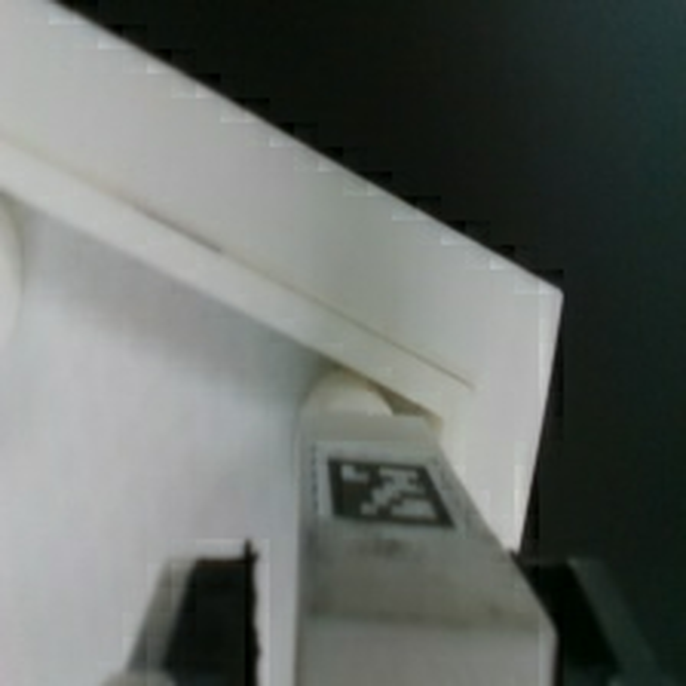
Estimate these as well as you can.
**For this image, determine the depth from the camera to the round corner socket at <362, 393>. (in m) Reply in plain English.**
The depth is 0.131 m.

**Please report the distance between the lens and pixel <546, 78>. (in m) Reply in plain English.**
Roughly 0.153 m.

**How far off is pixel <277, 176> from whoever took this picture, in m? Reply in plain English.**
0.119 m, roughly.

